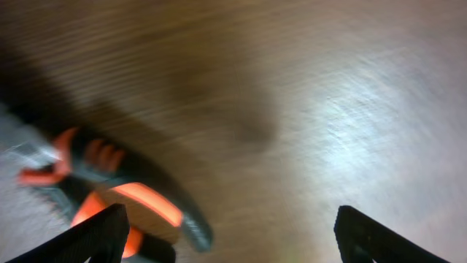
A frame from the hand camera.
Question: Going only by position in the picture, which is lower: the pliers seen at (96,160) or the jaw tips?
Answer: The jaw tips

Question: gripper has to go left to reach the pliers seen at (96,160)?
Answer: Yes

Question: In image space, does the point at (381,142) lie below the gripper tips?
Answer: No

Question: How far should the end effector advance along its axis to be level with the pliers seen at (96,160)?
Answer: 0.6 in

